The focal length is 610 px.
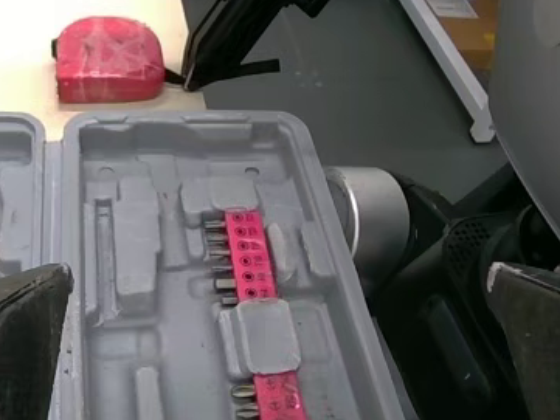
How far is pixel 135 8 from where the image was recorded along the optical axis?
0.393 meters

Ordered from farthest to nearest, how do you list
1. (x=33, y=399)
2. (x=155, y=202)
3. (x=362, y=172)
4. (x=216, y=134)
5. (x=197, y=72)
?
1. (x=362, y=172)
2. (x=197, y=72)
3. (x=216, y=134)
4. (x=155, y=202)
5. (x=33, y=399)

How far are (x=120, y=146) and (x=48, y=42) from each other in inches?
4.26

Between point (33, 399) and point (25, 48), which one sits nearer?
point (33, 399)

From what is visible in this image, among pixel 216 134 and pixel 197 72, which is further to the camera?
pixel 197 72

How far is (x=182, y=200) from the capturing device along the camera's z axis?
270 millimetres

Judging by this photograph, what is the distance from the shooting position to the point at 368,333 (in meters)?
0.240

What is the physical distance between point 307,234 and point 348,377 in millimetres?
64

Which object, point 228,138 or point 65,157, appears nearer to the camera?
point 65,157

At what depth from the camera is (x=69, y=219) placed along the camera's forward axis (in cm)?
24.7

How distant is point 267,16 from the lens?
327 millimetres

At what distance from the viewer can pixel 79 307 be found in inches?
8.70

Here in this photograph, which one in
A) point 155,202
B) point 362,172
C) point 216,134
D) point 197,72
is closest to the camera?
point 155,202

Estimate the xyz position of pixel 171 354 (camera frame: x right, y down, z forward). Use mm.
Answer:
(-43, 57, 237)

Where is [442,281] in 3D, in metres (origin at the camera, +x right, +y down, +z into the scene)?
(0.080, 0.035, 0.308)

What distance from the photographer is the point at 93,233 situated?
249 millimetres

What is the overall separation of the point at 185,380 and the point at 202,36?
0.624 feet

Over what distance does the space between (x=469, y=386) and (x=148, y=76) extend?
0.222 meters

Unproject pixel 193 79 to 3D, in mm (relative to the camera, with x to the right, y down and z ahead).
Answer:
(-49, -73, 343)

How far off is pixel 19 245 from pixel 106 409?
7.5cm

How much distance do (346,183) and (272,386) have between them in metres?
0.184

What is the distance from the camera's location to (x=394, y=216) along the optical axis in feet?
1.233

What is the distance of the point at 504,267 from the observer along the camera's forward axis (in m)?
0.103
